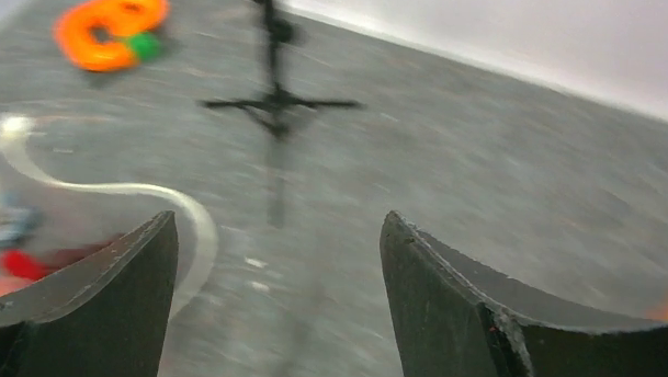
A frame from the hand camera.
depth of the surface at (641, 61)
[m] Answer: 0.556 metres.
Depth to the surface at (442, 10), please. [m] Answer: 0.597 metres.
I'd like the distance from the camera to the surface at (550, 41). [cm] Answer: 57.6 centimetres.
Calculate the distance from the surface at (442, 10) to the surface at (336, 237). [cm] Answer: 32.4 centimetres.
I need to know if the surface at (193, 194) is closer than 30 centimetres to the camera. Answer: No.
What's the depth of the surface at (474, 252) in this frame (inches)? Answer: 18.8 inches.
